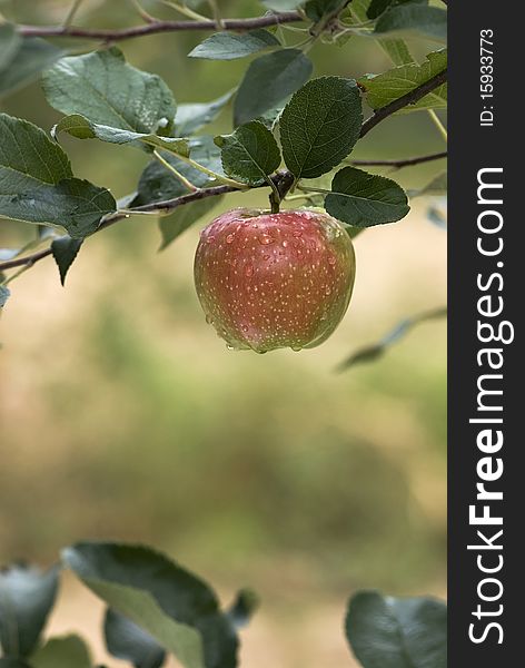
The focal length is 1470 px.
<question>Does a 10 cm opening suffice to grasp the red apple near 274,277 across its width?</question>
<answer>yes</answer>
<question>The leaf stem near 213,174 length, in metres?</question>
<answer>0.038 m</answer>
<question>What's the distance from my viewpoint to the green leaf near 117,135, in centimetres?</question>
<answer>68.8 cm</answer>
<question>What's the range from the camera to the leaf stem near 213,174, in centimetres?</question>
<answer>70.7 cm</answer>
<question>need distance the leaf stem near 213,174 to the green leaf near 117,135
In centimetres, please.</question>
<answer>5.1 cm</answer>
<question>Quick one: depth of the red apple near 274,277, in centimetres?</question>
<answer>76.2 cm</answer>
